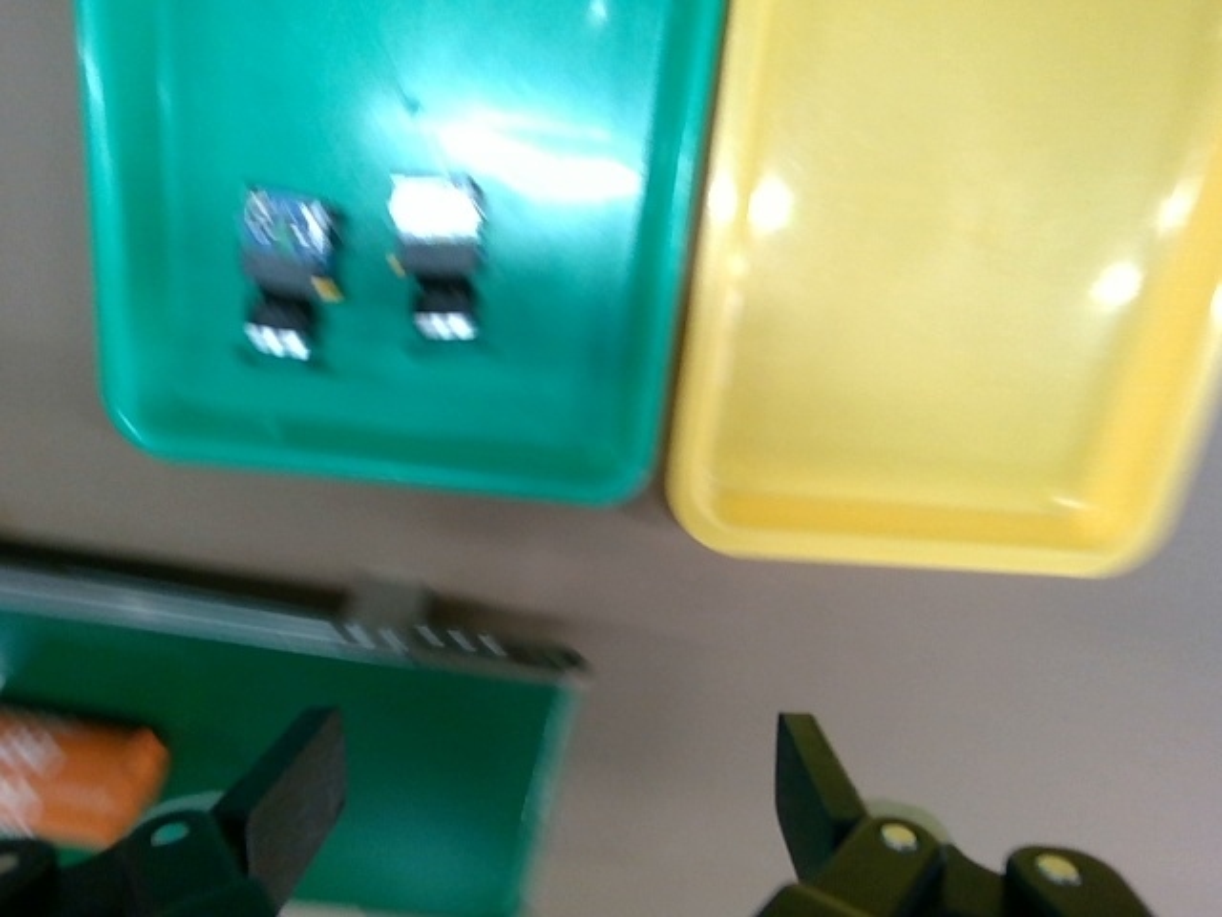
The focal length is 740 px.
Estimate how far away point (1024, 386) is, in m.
0.386
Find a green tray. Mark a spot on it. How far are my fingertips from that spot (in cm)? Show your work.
Where the fingertips would meet: at (567, 730), depth ≈ 16.4 cm
Green tray: at (569, 104), depth ≈ 33.0 cm
Forward = object depth - fingertip depth = 33.0 - 16.4 = 16.6 cm
Right of the fingertips ≈ -1.0 cm
Down from the fingertips ≈ -22.0 cm
Total distance = √(forward² + right² + down²) = √(16.6² + (-1.0)² + (-22.0)²) = 27.6 cm
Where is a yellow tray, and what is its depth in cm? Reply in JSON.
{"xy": [951, 344], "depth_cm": 37.6}
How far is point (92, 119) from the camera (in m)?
0.300
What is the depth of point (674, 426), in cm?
36.8
